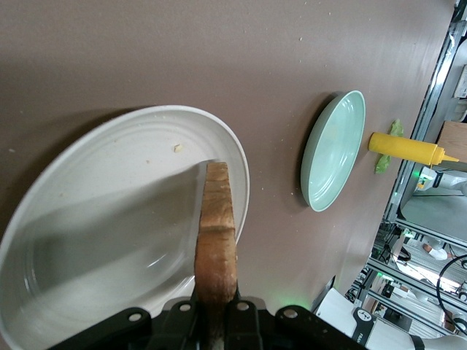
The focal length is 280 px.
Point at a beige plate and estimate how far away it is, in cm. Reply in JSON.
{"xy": [95, 211], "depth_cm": 18.8}
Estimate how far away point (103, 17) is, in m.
0.159
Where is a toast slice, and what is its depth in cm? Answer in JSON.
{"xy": [217, 227], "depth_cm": 12.9}
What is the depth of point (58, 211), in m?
0.167
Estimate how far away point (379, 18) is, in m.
0.485
